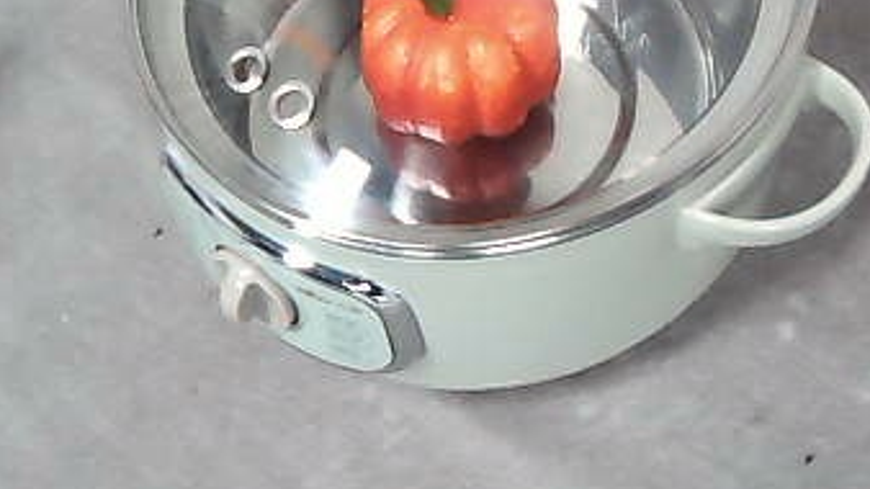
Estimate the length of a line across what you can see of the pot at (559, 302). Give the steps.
True size ≈ 24.0 cm
Edge pixels: (148, 90), (860, 90)
Apparent size = 860 − 148 = 712 px
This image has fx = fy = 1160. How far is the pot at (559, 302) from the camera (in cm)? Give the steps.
Depth = focal length × true size / apparent size = 1160 × 24.0 / 712 = 39.1 cm
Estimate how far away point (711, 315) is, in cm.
48.9
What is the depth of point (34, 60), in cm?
59.3
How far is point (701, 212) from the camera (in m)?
0.375
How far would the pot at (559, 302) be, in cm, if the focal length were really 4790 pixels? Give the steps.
Depth = focal length × true size / apparent size = 4790 × 24.0 / 712 = 161.5 cm
